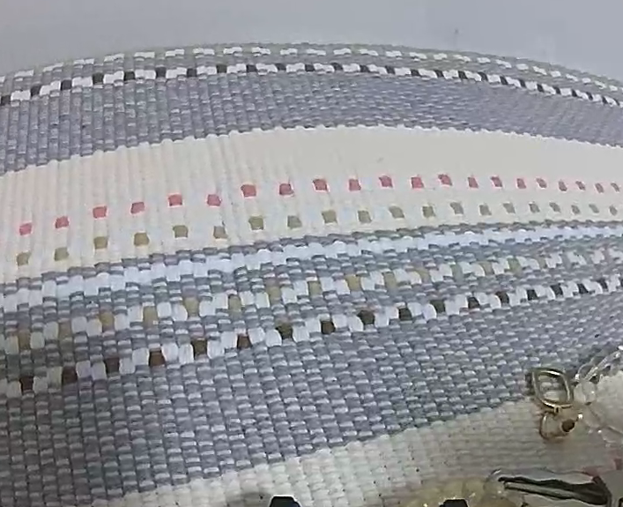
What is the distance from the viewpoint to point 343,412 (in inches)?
5.64

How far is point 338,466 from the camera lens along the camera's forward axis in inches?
5.21

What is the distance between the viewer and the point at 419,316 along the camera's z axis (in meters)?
0.169

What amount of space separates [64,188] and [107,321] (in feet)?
0.191

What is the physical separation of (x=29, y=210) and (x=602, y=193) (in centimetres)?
24.4

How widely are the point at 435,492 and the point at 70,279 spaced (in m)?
0.124

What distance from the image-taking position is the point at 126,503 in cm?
11.8

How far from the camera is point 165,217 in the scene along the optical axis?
0.176m

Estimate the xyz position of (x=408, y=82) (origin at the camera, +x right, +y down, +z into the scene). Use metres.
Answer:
(0.043, -0.082, 0.245)

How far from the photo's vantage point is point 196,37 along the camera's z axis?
23.3 centimetres

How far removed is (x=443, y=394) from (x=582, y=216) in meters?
0.122

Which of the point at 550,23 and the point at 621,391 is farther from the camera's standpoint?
the point at 550,23

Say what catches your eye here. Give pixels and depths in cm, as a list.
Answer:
- silver hair clip [589,496]: 12.9 cm
- striped woven mat [122,316]: 15.2 cm

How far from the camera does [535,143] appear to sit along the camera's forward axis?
0.799 feet

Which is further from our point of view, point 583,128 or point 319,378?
point 583,128

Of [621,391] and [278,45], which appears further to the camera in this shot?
[278,45]

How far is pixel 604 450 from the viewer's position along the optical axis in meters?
0.144

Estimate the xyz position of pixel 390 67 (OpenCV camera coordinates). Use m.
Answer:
(0.035, -0.090, 0.249)
